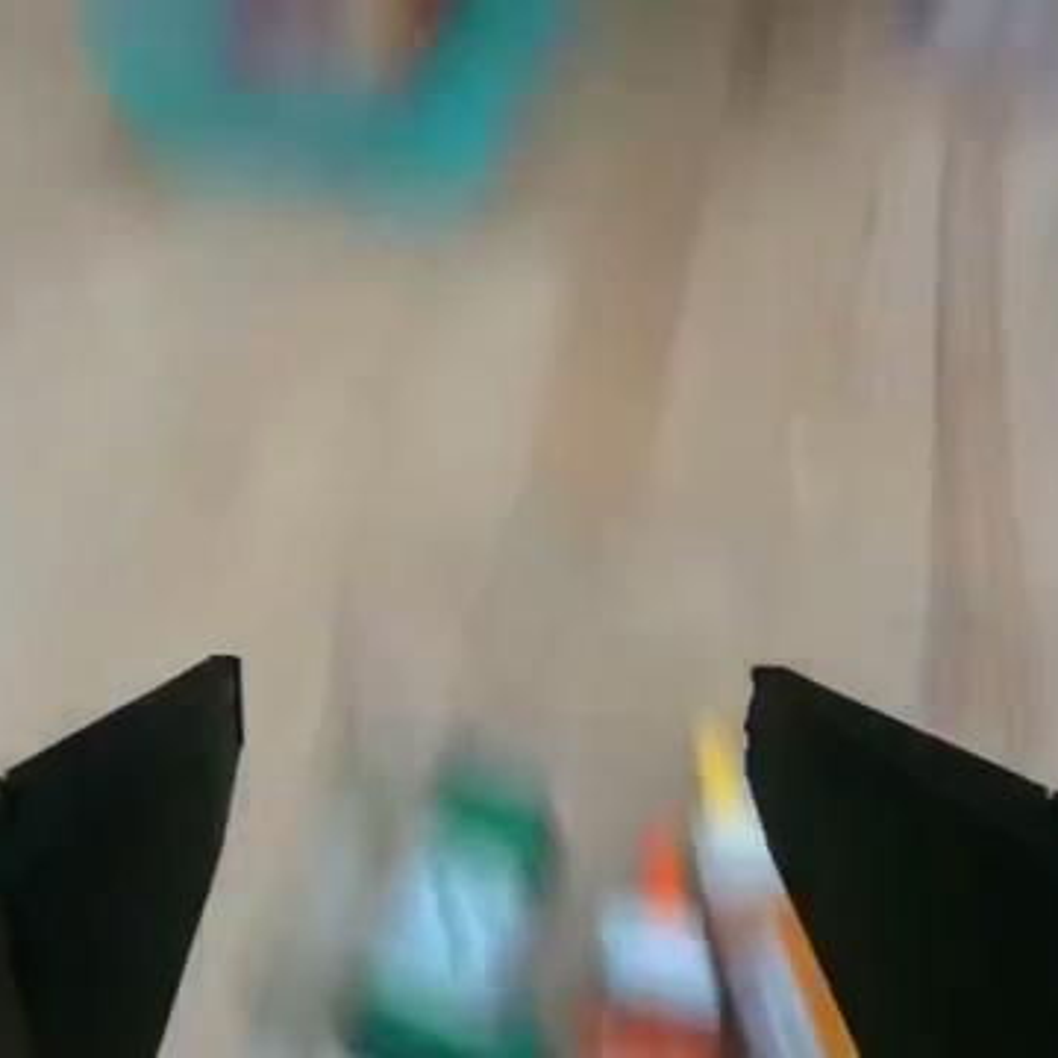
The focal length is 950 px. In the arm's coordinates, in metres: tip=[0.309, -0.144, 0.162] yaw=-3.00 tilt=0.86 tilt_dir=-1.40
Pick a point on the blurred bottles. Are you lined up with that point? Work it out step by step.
Blurred bottles: pixel (451, 886)
Spot straight below the gripper: (458, 916)
Offset right in the picture: about -0.002 m
Offset up in the picture: about 0.008 m
Picture right, in the arm's axes = (cos(yaw), sin(yaw)) = (cos(-3.00), sin(-3.00)) = (-0.990, -0.141)
Picture up, in the arm's axes = (-sin(yaw), cos(yaw)) = (0.141, -0.990)
Move = offset right * picture right + offset up * picture up = -0.002 * (-0.990, -0.141) + 0.008 * (0.141, -0.990) = (0.003, -0.008) m
Goal = tip + move = (0.309, -0.144) + (0.003, -0.008) = (0.312, -0.152) m
Length of the move = sqrt(0.003^2 + (-0.008)^2) = 0.009 m
Lined up (within 0.02 m)? 0.009 < 0.02, so yes
